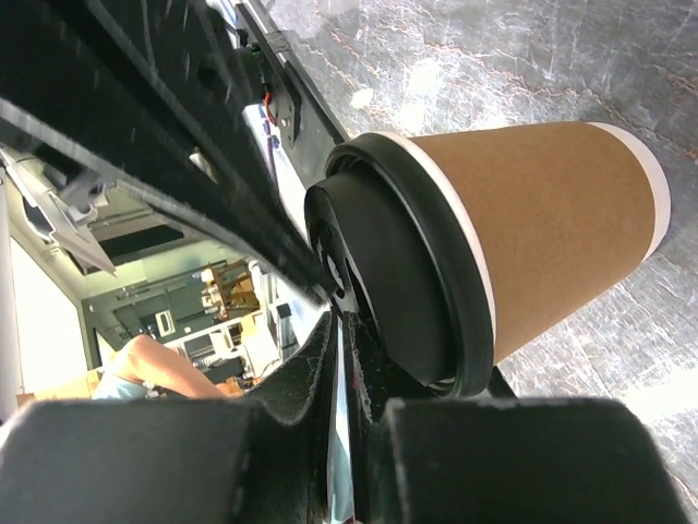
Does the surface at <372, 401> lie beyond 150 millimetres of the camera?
nope
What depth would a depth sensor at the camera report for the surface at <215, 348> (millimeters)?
The depth is 3670 millimetres.
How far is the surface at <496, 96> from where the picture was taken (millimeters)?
199 millimetres.
